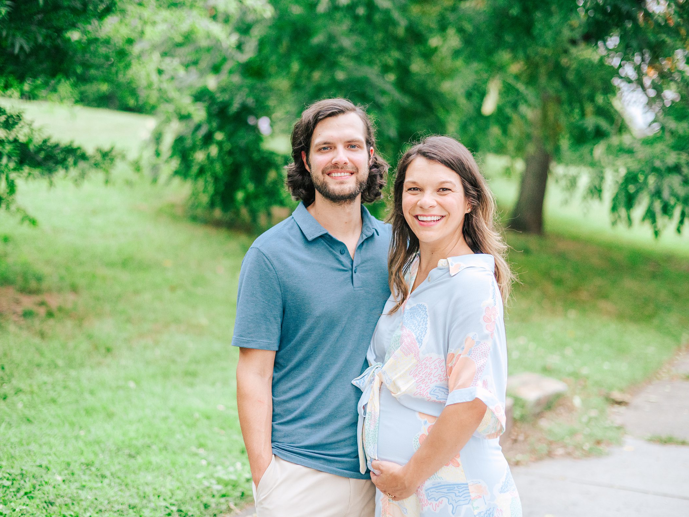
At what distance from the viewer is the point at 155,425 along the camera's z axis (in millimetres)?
4432

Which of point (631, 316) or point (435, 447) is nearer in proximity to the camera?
point (435, 447)

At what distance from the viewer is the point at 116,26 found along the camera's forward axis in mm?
5184

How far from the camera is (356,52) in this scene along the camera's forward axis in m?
8.65

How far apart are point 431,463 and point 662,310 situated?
9.37m

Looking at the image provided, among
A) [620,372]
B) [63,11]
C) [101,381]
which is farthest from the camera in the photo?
[620,372]

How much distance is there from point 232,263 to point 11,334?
4069 millimetres

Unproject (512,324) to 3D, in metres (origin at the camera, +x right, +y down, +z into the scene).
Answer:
(2.45, 0.97, 8.34)

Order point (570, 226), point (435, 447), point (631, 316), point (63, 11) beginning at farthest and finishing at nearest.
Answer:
point (570, 226) → point (631, 316) → point (63, 11) → point (435, 447)

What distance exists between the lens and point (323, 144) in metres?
2.47

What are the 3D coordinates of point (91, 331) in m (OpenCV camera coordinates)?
(-2.64, 0.76, 5.80)

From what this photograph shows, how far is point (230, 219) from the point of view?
10989mm

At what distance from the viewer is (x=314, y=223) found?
2424 mm

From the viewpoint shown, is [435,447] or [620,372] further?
[620,372]

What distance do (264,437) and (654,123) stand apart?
7754 millimetres

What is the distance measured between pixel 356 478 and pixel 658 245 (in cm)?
1646

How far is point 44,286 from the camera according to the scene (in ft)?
21.0

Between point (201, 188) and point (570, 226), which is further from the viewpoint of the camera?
point (570, 226)

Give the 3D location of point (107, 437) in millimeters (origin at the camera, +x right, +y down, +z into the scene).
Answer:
(-1751, 1319, 4106)

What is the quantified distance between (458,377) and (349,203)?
3.02 feet

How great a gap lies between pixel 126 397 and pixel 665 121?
733cm

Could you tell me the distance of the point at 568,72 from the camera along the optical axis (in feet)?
30.8

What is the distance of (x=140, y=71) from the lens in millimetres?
6011
